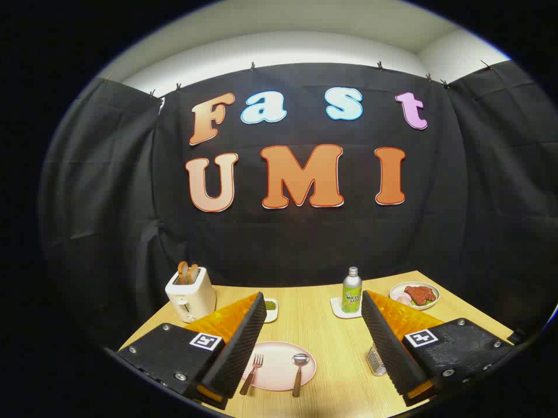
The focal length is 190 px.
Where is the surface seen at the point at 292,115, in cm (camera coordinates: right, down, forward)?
(4.1, -49.3, 77.5)

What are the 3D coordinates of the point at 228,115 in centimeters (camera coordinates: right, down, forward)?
(-27.1, -52.8, 82.3)

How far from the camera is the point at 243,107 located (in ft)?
2.649

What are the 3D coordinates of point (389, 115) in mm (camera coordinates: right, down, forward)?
(506, -535, 703)

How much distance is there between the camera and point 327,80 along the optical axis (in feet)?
2.394

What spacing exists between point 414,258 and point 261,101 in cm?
117.9

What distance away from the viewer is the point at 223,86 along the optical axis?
2.671ft

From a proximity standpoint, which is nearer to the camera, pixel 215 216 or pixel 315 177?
pixel 315 177

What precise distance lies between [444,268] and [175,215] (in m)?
1.527

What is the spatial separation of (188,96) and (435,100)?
1.451m

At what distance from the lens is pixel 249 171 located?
2.723 feet

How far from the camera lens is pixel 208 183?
87.1cm

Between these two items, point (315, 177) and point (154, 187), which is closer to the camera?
point (315, 177)

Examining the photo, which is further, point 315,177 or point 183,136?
point 183,136

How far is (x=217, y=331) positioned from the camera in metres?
0.082

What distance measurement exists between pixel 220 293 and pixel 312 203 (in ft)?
1.950

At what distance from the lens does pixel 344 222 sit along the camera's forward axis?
781 mm

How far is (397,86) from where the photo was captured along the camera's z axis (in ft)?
2.199

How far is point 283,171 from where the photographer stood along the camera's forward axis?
80.2cm

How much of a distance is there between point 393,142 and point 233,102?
820 mm

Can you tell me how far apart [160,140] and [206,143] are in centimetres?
37.0
